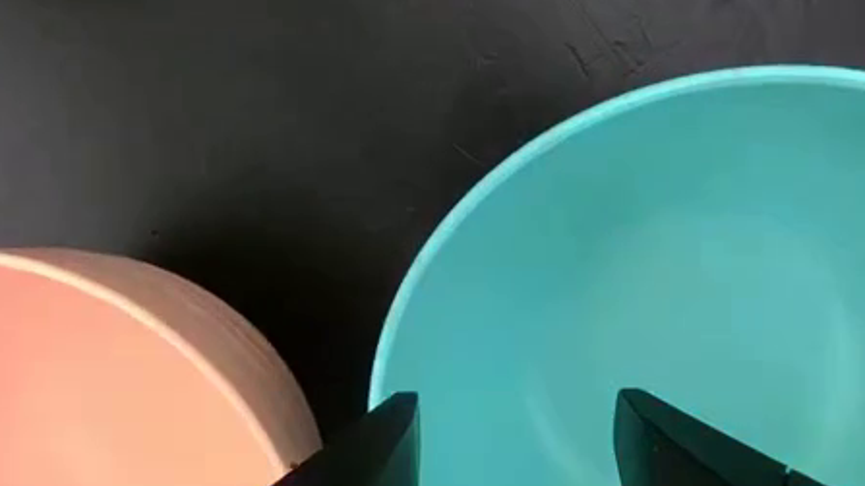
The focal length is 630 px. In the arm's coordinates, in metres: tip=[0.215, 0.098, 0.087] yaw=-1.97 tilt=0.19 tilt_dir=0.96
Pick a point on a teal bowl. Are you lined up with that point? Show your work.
Teal bowl: pixel (769, 246)
Going straight down, the gripper lands at: (539, 302)
Gap right in the image ≈ 0.060 m
Gap up in the image ≈ 0.015 m
Image right, in the arm's axes = (cos(yaw), sin(yaw)) = (cos(-1.97), sin(-1.97)) = (-0.389, -0.921)
Image up, in the arm's axes = (-sin(yaw), cos(yaw)) = (0.921, -0.389)
Move = gap right · image right + gap up · image up = 0.060 · (-0.389, -0.921) + 0.015 · (0.921, -0.389) = (-0.010, -0.061) m
Target = tip + move = (0.215, 0.098) + (-0.010, -0.061) = (0.205, 0.037) m
Distance to move = √((-0.010)² + (-0.061)²) = 0.062 m
Lined up (within 0.02 m)? 0.062 ≥ 0.02, so no
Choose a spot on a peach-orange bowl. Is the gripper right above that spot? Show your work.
Peach-orange bowl: pixel (72, 409)
Going straight down, the gripper lands at: (539, 302)
Gap right in the image ≈ -0.159 m
Gap up in the image ≈ -0.050 m
Image right, in the arm's axes = (cos(yaw), sin(yaw)) = (cos(-1.97), sin(-1.97)) = (-0.389, -0.921)
Image up, in the arm's axes = (-sin(yaw), cos(yaw)) = (0.921, -0.389)
Move = gap right · image right + gap up · image up = -0.159 · (-0.389, -0.921) + (-0.050) · (0.921, -0.389) = (0.016, 0.166) m
Target = tip + move = (0.215, 0.098) + (0.016, 0.166) = (0.231, 0.264) m
Distance to move = √(0.016² + 0.166²) = 0.167 m
Lined up (within 0.02 m)? 0.167 ≥ 0.02, so no
